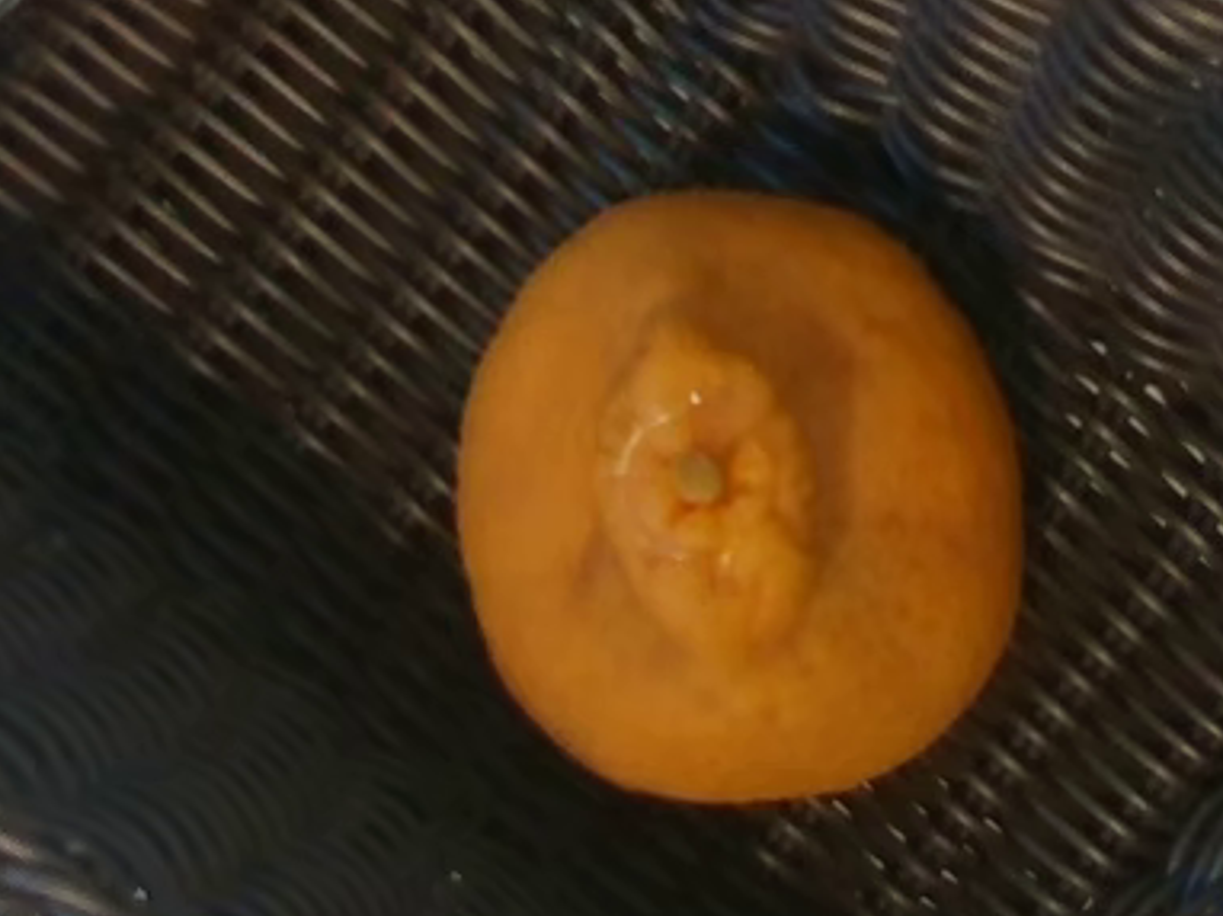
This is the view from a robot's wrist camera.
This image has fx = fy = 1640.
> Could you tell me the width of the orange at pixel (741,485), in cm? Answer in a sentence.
Measured across, the orange at pixel (741,485) comes to 9.5 cm.
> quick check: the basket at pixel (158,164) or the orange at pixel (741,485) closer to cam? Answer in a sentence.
Between the basket at pixel (158,164) and the orange at pixel (741,485), the one closer to the camera is the orange.
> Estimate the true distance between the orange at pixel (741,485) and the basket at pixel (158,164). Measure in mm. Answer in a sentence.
Measured point to point, the orange at pixel (741,485) and the basket at pixel (158,164) are 152 mm apart.
